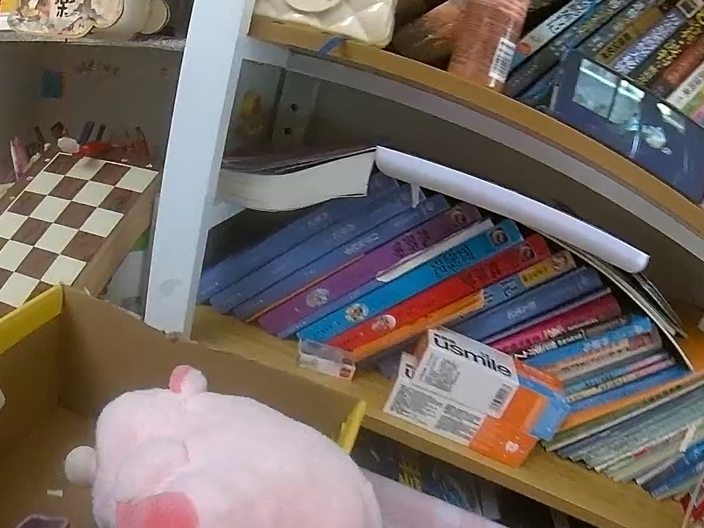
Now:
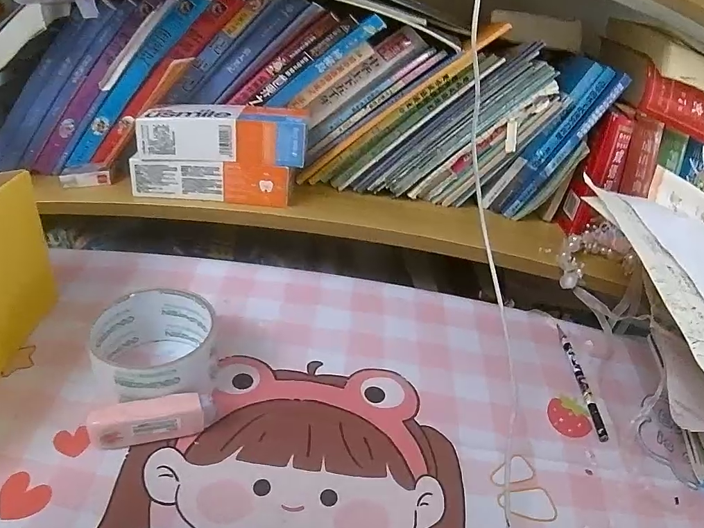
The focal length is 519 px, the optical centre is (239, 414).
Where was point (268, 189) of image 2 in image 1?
[512, 449]
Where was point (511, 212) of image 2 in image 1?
[657, 493]
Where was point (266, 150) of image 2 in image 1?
[529, 418]
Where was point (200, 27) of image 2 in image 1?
[501, 261]
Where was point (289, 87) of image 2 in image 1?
[553, 353]
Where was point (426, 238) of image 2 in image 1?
[611, 521]
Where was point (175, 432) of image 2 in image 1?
out of view
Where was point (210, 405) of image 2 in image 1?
out of view
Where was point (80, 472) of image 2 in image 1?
out of view
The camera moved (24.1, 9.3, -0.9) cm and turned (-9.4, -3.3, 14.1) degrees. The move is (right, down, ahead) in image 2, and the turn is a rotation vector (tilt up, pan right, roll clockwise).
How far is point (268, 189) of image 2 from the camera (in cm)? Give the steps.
Same point in image 1: (512, 449)
Lens distortion: too large to triangulate
Depth ≈ 41.6 cm
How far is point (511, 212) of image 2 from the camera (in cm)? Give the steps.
Same point in image 1: (657, 493)
Lens distortion: too large to triangulate
Depth ≈ 42.5 cm
